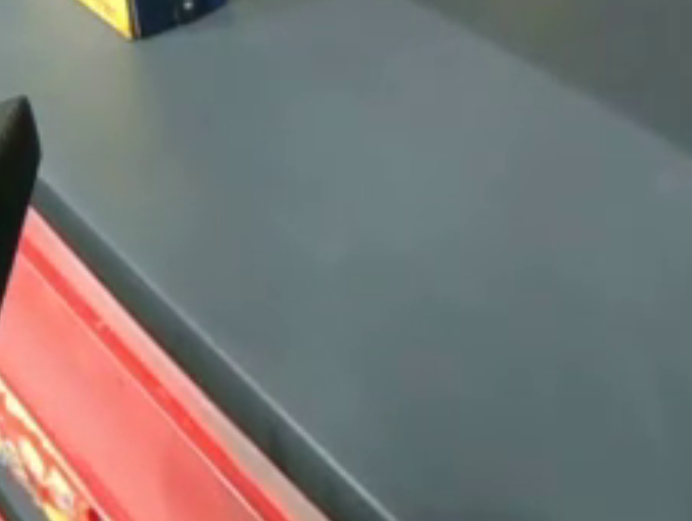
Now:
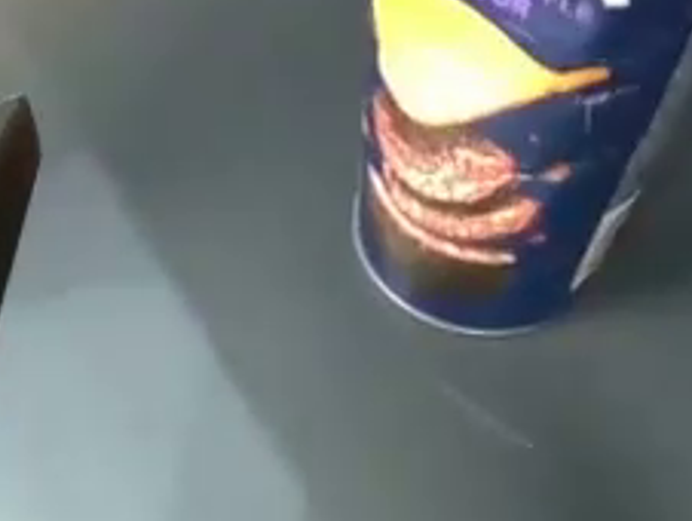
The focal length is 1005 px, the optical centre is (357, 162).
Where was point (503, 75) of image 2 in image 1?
out of view
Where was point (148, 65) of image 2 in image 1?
out of view
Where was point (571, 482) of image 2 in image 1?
out of view
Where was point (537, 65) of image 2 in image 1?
out of view
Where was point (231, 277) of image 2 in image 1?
out of view
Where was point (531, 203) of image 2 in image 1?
out of view
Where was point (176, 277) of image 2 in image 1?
out of view
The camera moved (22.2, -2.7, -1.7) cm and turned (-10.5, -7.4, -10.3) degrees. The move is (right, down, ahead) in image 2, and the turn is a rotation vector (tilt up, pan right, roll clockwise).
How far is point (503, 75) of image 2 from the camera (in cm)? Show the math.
Same point in image 1: out of view, so can't triangulate
Depth by eye ~ 18.4 cm
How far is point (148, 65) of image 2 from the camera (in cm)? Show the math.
Same point in image 1: out of view, so can't triangulate
Depth by eye ~ 31.7 cm
